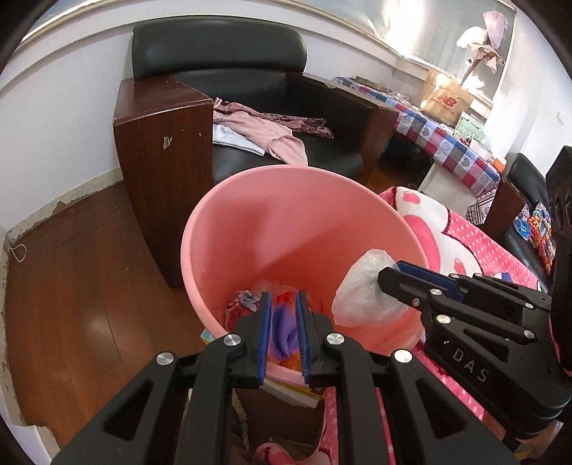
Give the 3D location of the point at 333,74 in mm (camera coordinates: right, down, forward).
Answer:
(353, -1213, 1228)

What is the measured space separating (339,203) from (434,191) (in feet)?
4.30

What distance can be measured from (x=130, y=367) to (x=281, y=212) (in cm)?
61.9

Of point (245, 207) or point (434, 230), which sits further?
point (434, 230)

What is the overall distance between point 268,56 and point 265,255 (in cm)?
91.5

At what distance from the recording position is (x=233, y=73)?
2.200ft

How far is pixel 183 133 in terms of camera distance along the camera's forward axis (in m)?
0.32

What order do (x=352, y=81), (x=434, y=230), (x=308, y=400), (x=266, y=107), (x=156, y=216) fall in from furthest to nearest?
(x=352, y=81)
(x=266, y=107)
(x=156, y=216)
(x=308, y=400)
(x=434, y=230)

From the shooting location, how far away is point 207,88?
635mm

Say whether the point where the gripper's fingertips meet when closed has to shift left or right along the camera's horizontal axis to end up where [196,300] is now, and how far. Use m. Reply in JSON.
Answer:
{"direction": "left", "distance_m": 0.053}

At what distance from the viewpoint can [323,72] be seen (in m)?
1.17

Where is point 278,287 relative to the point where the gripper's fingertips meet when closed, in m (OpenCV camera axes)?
(-0.010, 0.041, 0.236)

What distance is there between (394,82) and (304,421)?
2.58 meters

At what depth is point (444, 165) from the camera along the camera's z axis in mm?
983

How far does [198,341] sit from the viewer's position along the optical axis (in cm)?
54.7

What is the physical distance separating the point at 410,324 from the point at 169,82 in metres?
0.71

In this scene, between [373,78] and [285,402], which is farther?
[373,78]

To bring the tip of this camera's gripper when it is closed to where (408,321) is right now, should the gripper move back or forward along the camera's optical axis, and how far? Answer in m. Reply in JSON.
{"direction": "forward", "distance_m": 0.026}

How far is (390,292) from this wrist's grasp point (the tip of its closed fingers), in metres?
0.07

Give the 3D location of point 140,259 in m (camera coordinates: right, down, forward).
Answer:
(-0.515, 0.058, 0.668)

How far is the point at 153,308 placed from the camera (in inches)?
22.64

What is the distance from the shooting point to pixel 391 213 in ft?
0.74

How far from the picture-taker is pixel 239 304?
29.7 centimetres

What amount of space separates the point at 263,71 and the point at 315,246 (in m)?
0.86

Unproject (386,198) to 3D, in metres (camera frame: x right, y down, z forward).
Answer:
(0.166, -0.072, 0.325)

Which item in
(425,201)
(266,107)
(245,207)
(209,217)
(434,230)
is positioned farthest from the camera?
(266,107)
